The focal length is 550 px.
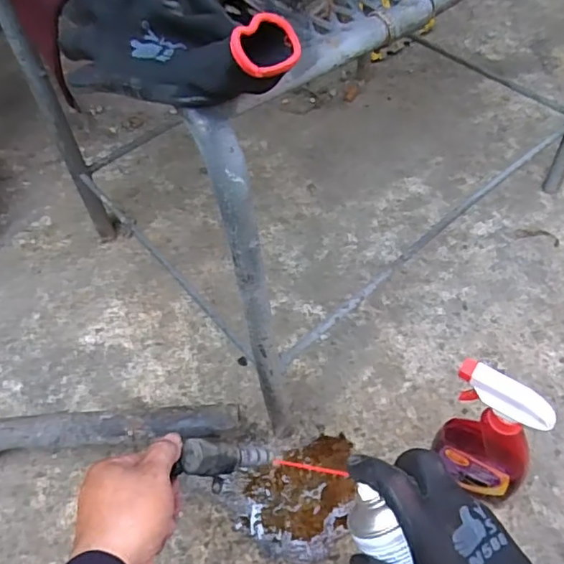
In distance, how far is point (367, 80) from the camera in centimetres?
112.7

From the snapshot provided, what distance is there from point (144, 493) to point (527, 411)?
1.047 ft

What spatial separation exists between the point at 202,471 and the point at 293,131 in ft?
2.477

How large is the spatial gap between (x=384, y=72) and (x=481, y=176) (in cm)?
33.5

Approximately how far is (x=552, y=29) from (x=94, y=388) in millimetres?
1193

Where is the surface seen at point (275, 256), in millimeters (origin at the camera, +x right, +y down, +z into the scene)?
(-11, -40, 877)

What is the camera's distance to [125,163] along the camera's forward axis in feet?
3.284

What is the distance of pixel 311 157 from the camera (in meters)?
1.002

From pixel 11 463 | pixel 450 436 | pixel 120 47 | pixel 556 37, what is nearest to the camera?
pixel 120 47

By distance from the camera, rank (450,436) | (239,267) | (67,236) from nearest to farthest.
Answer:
(239,267) → (450,436) → (67,236)

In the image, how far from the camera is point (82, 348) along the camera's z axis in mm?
794

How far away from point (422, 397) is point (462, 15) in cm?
94.0

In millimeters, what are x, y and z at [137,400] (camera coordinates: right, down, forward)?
(-195, 159, 747)

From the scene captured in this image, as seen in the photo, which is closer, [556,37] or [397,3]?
[397,3]

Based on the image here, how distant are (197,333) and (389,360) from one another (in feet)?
0.907

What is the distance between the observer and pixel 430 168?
3.197 feet

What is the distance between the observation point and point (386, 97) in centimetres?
109.3

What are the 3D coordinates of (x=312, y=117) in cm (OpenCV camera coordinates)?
(5.9, -31.8, 106.9)

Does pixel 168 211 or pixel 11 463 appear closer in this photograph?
pixel 11 463

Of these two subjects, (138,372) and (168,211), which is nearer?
(138,372)

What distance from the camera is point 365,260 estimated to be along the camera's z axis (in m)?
0.869

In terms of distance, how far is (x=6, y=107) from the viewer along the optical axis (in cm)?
113.9

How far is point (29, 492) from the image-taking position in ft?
2.238
